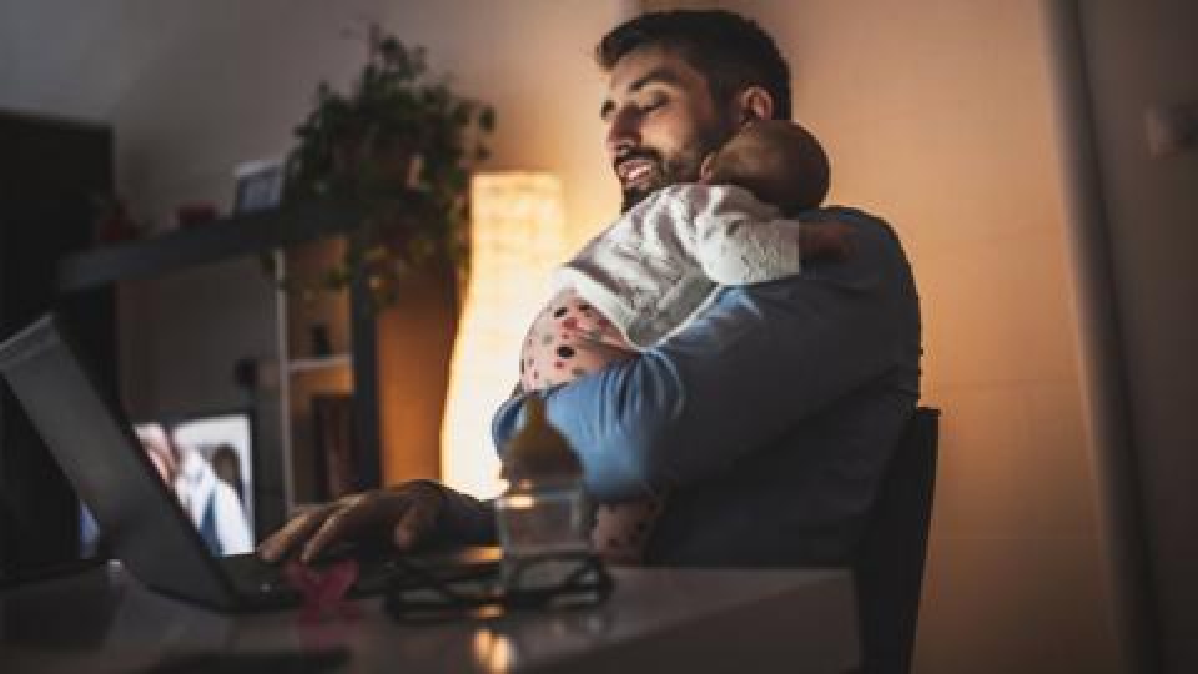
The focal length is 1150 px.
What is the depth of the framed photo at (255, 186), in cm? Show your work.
Edges: (258, 159), (258, 210)
True size ≈ 16.9 cm
Size in pixels = 210 - 159 = 51 px
Depth = focal length * true size / size in pixels = 1150 * 16.9 / 51 = 381.1 cm
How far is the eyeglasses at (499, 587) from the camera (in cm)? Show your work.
Edges: (384, 593), (615, 583)
True size ≈ 14.9 cm
Size in pixels = sqrt((615 - 384)^2 + (593 - 583)^2) = 231 px
Depth = focal length * true size / size in pixels = 1150 * 14.9 / 231 = 74.2 cm
